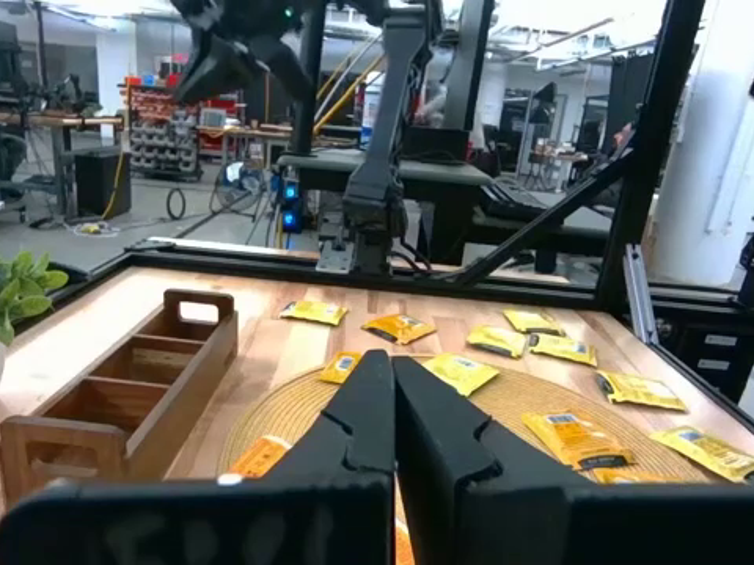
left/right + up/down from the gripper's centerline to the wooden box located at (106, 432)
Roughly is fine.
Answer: 154 mm to the left and 126 mm down in the gripper's own frame.
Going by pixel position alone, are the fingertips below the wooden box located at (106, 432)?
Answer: No.
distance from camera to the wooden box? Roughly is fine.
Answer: That's 297 mm.
